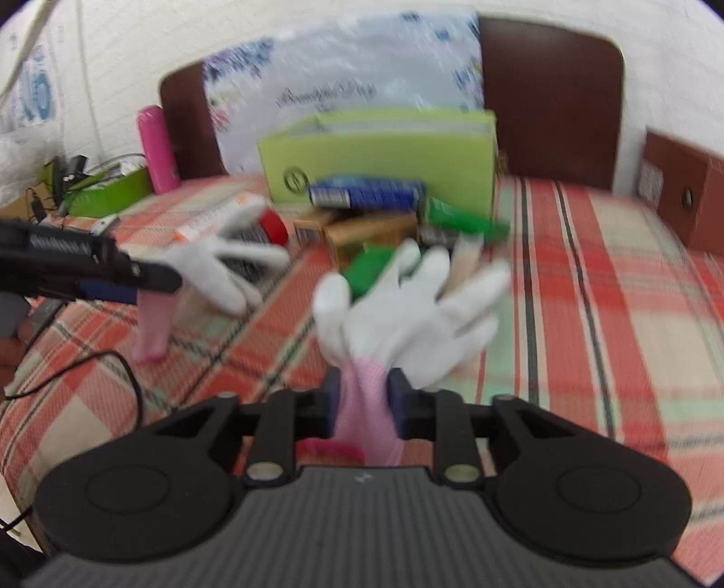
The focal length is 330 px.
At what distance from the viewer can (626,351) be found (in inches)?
7.15

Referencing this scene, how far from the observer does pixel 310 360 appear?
0.694 ft

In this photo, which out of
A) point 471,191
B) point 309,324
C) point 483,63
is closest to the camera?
point 309,324

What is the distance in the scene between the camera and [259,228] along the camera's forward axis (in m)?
0.291

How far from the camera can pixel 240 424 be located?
84 mm

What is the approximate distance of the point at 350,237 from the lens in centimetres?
27.7

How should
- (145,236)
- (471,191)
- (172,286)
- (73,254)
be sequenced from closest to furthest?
(73,254) < (172,286) < (471,191) < (145,236)

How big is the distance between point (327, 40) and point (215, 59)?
232 mm

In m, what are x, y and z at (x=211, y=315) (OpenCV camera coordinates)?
(-0.123, 0.019, 0.256)

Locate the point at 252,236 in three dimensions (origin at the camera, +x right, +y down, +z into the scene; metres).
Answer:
(-0.097, -0.049, 0.282)

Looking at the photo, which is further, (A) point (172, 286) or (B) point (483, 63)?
(B) point (483, 63)

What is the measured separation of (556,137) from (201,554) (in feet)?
1.700

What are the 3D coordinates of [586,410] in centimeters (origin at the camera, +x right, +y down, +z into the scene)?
(13.2, 6.9, 15.6)

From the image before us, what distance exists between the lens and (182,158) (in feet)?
2.050

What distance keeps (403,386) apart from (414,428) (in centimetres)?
2.2

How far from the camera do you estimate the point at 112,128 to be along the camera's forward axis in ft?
2.169

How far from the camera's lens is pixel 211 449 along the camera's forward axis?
0.202 feet

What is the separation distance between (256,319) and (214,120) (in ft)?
1.626

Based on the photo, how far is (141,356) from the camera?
21.1cm

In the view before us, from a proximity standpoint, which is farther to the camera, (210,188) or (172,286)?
(210,188)

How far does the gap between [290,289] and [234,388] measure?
0.102 m

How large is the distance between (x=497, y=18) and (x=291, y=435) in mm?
500
